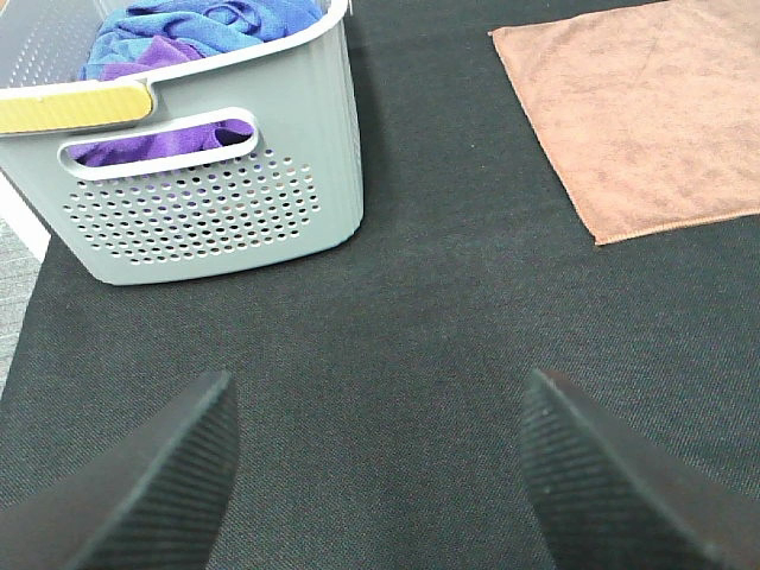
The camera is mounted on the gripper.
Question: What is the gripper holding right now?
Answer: The gripper isn't holding anything; its fingers are apart and empty.

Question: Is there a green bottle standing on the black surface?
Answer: No, there is no green bottle on the black surface.

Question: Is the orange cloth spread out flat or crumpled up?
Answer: Spread out flat

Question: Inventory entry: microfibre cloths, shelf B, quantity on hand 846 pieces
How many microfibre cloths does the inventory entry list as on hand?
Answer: The entry lists 846 pieces on hand.

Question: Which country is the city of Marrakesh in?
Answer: Morocco

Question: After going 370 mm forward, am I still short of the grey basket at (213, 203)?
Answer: no

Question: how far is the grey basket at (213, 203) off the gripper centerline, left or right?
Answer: left by 110 mm

